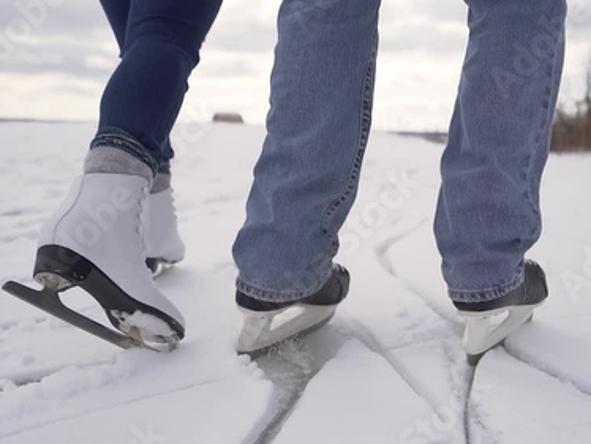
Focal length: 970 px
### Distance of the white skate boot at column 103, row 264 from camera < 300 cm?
yes

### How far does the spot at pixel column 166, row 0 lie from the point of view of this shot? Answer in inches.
55.8 in

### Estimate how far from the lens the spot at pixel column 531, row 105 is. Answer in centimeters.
146.0 cm

